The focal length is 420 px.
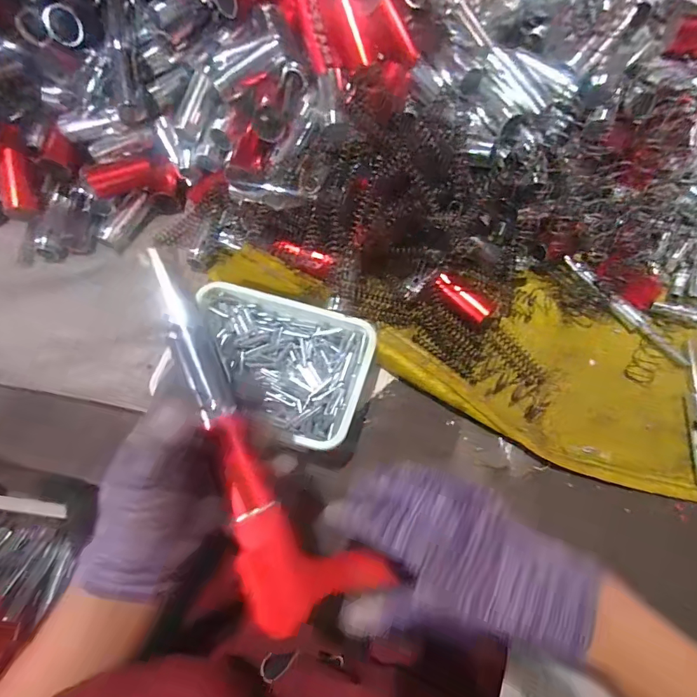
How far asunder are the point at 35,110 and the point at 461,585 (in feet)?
1.942

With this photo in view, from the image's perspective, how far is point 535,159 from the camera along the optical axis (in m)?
0.402

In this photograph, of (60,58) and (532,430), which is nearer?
(532,430)

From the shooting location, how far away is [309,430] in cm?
36.0

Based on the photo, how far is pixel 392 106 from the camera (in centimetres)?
39.4

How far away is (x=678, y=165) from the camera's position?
0.407 m

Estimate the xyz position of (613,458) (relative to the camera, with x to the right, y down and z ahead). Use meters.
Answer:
(0.242, 0.103, 0.370)

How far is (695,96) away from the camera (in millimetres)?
385

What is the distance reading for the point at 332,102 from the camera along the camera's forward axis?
1.259 ft

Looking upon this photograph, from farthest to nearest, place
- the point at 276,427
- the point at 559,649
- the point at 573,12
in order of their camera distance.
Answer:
the point at 573,12 → the point at 276,427 → the point at 559,649

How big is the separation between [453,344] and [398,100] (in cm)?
22.8

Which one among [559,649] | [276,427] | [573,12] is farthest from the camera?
[573,12]

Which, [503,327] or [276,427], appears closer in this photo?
[276,427]

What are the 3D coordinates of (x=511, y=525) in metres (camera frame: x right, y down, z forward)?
(0.094, 0.102, 0.229)

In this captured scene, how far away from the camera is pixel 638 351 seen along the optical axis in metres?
0.409

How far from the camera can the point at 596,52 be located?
38.8cm

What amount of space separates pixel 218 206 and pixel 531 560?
423 millimetres

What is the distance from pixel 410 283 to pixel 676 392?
276 millimetres

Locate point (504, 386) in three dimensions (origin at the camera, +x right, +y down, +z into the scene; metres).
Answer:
(0.153, 0.040, 0.401)

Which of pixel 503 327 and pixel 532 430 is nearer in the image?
pixel 532 430

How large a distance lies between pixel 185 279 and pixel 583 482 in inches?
17.54

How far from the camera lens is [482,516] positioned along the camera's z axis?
0.752ft

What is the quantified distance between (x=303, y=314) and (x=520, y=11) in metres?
0.329
